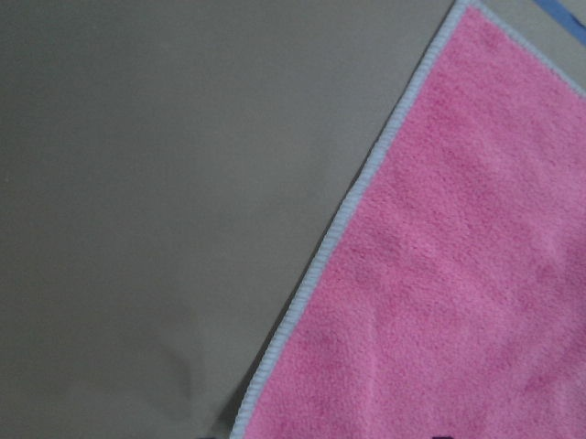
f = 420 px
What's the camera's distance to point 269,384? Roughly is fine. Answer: 18 cm.
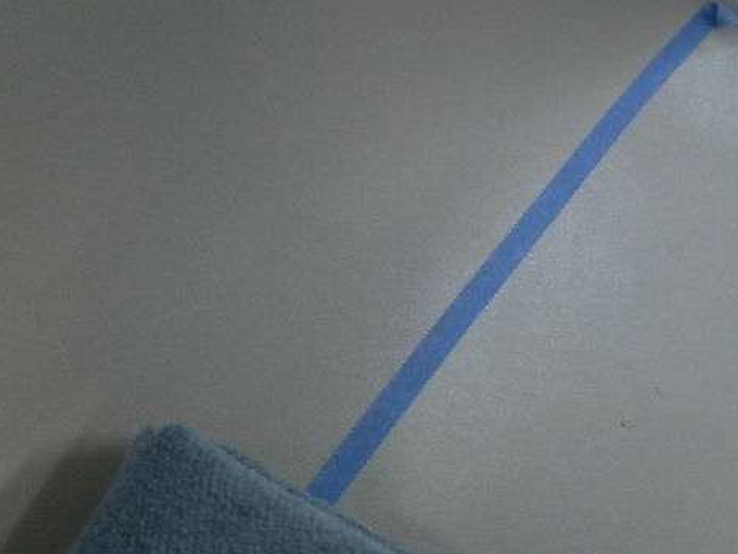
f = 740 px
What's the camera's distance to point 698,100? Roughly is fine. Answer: 31 cm.
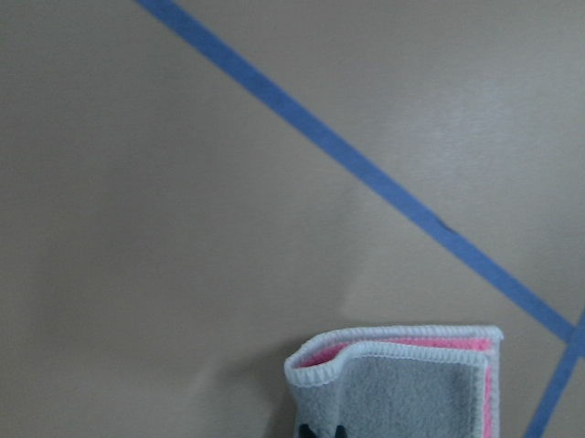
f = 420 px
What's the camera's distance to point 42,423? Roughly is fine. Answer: 15 cm.
